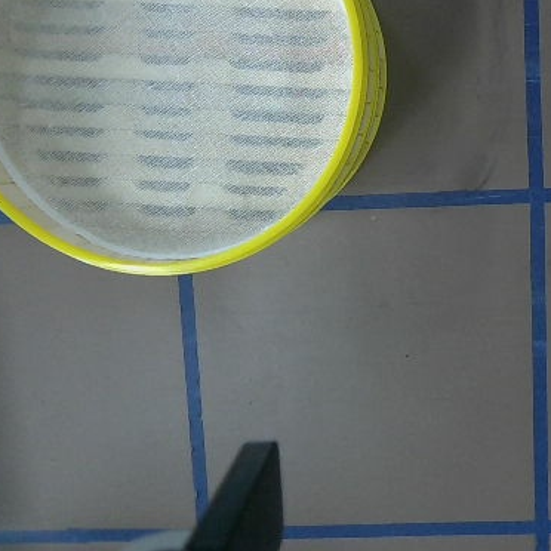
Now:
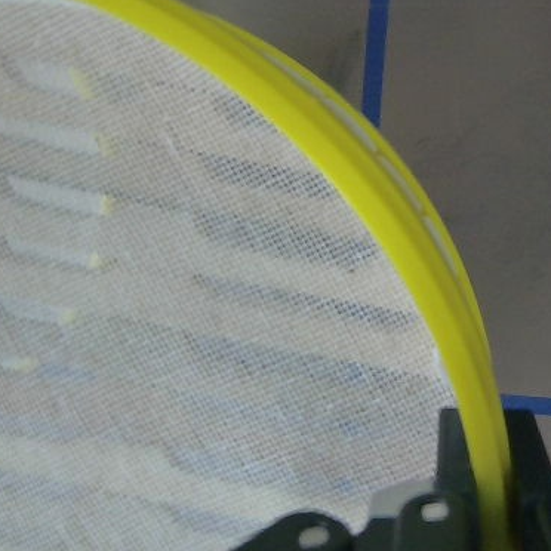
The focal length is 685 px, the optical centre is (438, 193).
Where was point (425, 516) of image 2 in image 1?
on the gripper
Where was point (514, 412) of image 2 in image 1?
on the gripper
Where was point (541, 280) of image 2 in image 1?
out of view
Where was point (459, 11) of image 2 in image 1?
out of view
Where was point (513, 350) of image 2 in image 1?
out of view
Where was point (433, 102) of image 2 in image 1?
out of view
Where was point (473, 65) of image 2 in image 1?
out of view
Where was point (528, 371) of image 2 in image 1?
out of view
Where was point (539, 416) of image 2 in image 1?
out of view
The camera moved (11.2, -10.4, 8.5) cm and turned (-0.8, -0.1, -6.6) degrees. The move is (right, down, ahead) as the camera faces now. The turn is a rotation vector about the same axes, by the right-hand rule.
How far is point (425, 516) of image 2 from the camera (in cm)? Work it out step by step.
In image 1: it moves with the camera, so can't triangulate
Depth ≈ 11.1 cm
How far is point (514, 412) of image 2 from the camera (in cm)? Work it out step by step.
In image 1: it moves with the camera, so can't triangulate
Depth ≈ 15.2 cm
